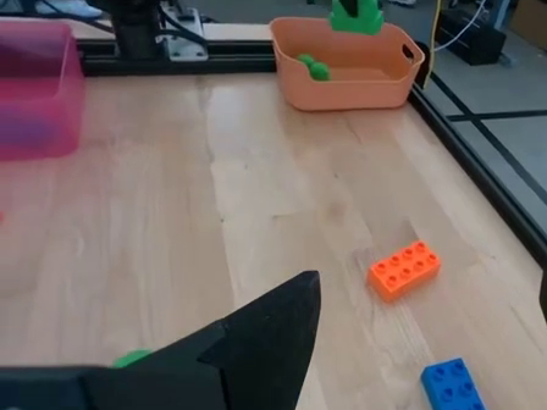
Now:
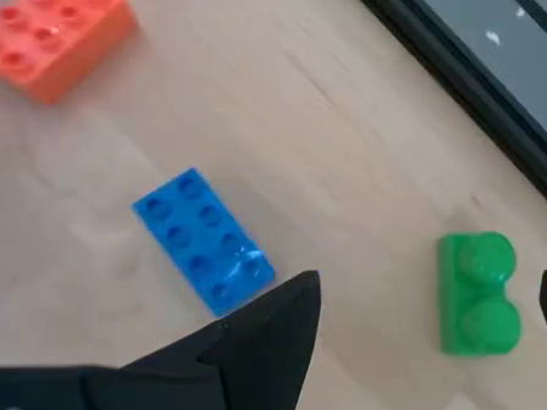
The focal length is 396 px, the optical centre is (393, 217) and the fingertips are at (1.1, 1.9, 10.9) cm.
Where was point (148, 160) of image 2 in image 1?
[427, 346]
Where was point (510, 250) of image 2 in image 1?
out of view
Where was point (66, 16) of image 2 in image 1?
[417, 265]
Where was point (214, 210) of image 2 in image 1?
[470, 387]
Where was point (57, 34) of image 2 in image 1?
[411, 272]
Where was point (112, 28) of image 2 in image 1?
[428, 275]
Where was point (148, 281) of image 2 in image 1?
out of view
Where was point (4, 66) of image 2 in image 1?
[386, 281]
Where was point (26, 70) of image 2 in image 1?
[393, 285]
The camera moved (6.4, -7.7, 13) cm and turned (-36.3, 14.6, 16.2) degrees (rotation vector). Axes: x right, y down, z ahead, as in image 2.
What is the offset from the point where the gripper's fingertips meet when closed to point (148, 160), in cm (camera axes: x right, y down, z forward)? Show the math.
In image 1: (427, 346)
Lens distortion: small
Corrected for the turn = (427, 346) rotated by (36.3, -14.6, -16.2) degrees = (321, 89)
Parallax in x = 321 − 148 = 173 px
Pixels from centre = 321 − 393 = -72 px
Depth = (focal length × move right − pixels from centre × move ahead) ÷ parallax = (396 × 6.4 − (-72) × 13) ÷ 173 = (2534.4 − (-936)) ÷ 173 = 3470.4 ÷ 173 = 20.1 cm
Right of the camera ≈ -12.6 cm
Down from the camera ≈ -2.9 cm
From the fingertips = (right, down, depth) − fingertips = (-12.6, -2.9, 20.1) − (1.1, 1.9, 10.9) = (-13.7, -4.8, 9.2) cm
Between the fingers? no
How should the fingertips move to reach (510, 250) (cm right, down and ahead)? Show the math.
In image 1: out of view, so can't triangulate
Depth ≈ 19.1 cm
Right of the camera = (x − centre x) × depth ÷ focal length = (510 − 393) × 19.1 ÷ 396 = 5.6 cm
Down from the camera = (y − centre y) × depth ÷ focal length = (250 − 217) × 19.1 ÷ 396 = 1.6 cm
From the fingertips = (right, down, depth) − fingertips = (5.6, 1.6, 19.1) − (1.1, 1.9, 10.9) = (4.5, -0.3, 8.2) cm
Between the fingers? no
